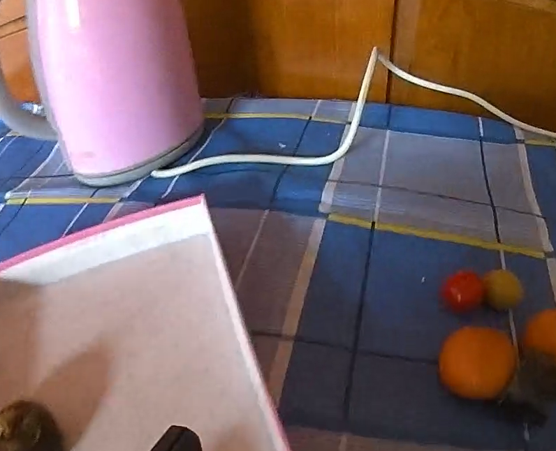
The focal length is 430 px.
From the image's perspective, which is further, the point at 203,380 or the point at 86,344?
the point at 86,344

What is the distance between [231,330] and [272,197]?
5.00 inches

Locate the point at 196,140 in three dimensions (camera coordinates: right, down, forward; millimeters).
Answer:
(-81, -83, 410)

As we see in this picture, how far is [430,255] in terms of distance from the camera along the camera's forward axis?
0.28 metres

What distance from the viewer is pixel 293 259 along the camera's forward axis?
0.28 m

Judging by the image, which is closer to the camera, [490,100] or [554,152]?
[554,152]

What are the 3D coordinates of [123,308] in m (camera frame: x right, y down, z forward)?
(-0.100, 0.048, 0.258)

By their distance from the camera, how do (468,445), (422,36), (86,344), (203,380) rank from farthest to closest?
1. (422,36)
2. (86,344)
3. (203,380)
4. (468,445)

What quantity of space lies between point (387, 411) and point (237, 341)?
0.291 feet

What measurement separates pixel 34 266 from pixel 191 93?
0.678 feet

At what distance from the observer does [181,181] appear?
0.37m

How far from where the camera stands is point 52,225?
35.1 centimetres

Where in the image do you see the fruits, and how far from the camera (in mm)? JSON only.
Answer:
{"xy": [550, 346], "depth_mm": 186}

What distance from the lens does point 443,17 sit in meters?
0.40

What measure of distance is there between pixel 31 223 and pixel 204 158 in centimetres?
17.6

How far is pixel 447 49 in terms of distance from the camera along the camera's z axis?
16.64 inches

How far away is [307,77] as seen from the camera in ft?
1.60

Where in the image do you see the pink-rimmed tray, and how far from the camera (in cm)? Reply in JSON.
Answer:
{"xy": [161, 352], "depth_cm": 23.0}

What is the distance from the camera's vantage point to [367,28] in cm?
43.6
